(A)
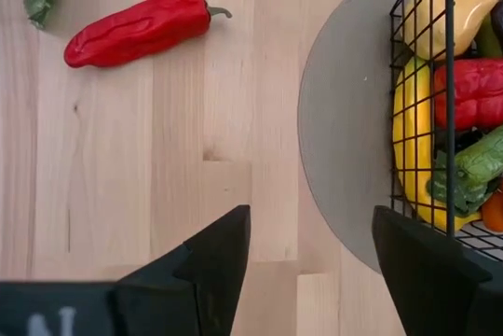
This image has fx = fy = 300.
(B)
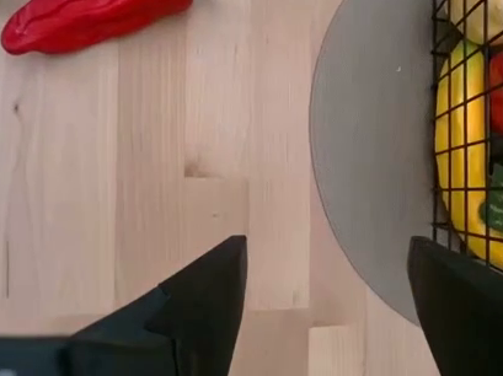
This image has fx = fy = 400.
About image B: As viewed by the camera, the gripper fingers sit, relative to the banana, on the left.
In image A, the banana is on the right.
